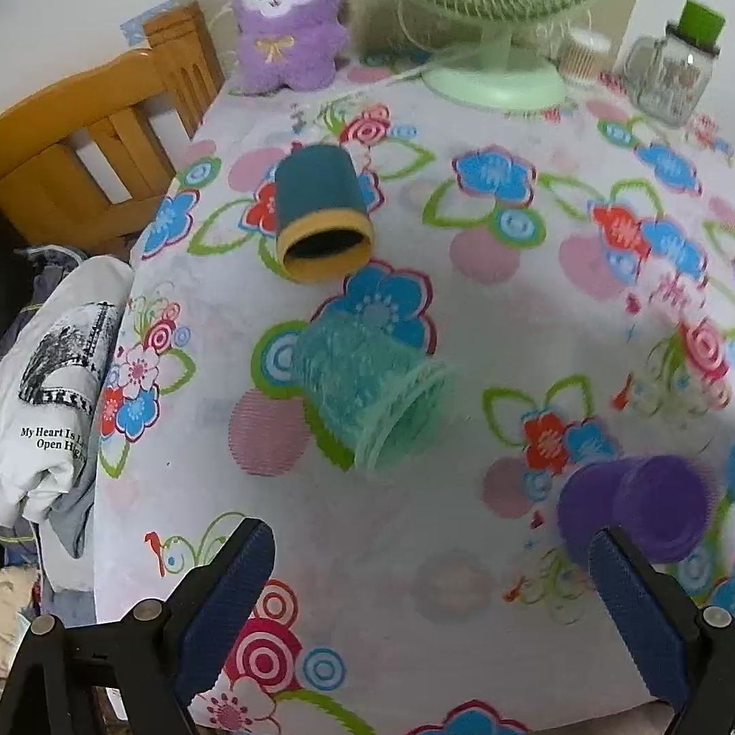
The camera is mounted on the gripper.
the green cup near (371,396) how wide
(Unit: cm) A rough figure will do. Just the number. 6
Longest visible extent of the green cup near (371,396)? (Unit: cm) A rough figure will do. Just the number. 9
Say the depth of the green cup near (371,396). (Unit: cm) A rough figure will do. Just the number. 19
